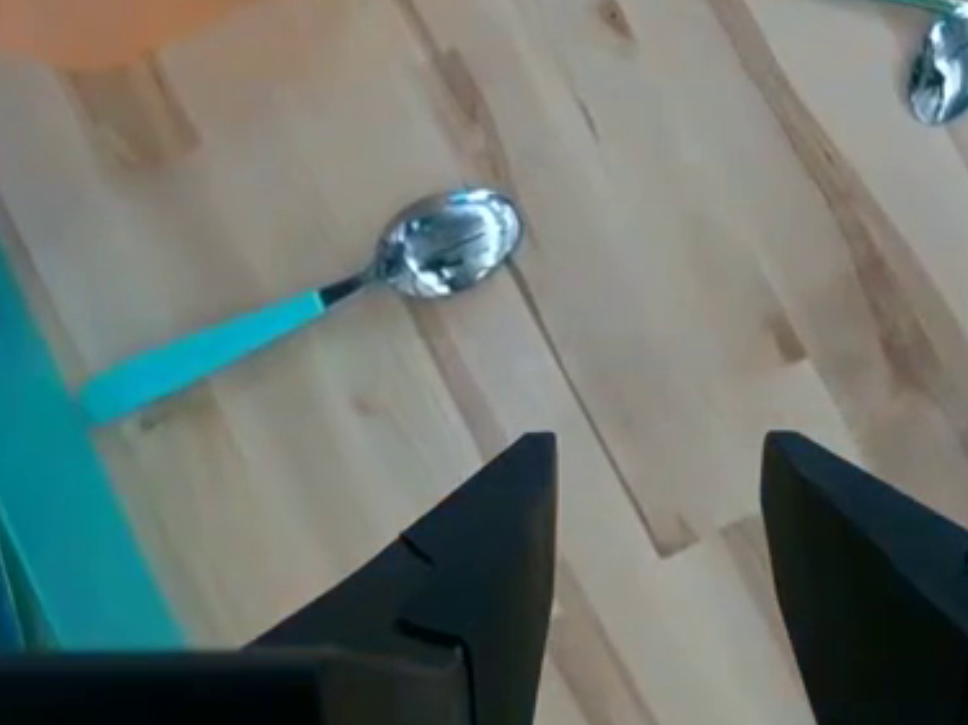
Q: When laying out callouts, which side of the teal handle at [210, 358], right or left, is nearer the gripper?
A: right
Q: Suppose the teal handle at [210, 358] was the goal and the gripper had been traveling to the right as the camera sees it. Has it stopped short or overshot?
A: overshot
